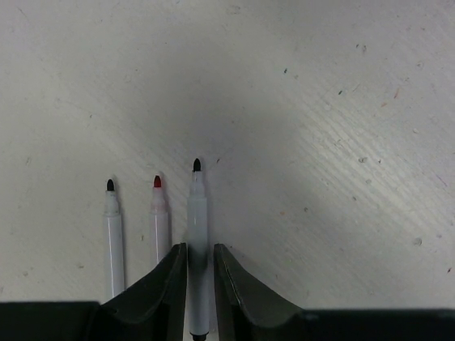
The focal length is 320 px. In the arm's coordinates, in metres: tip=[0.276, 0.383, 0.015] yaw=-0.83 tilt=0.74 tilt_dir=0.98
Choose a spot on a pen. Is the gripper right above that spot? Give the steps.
Pen: pixel (197, 202)
Spot straight below the gripper: (200, 236)
Gap right in the image ≈ -0.001 m
Gap up in the image ≈ 0.016 m
Image right, in the arm's axes = (cos(yaw), sin(yaw)) = (cos(-0.83), sin(-0.83)) = (0.675, -0.738)
Image up, in the arm's axes = (-sin(yaw), cos(yaw)) = (0.738, 0.675)
Move = gap right × image right + gap up × image up = -0.001 × (0.675, -0.738) + 0.016 × (0.738, 0.675) = (0.011, 0.012) m
New position = tip + move = (0.276, 0.383) + (0.011, 0.012) = (0.287, 0.395) m
Length of the move = √(0.011² + 0.012²) = 0.016 m
Lined up (within 0.02 m)? 0.016 < 0.02, so yes
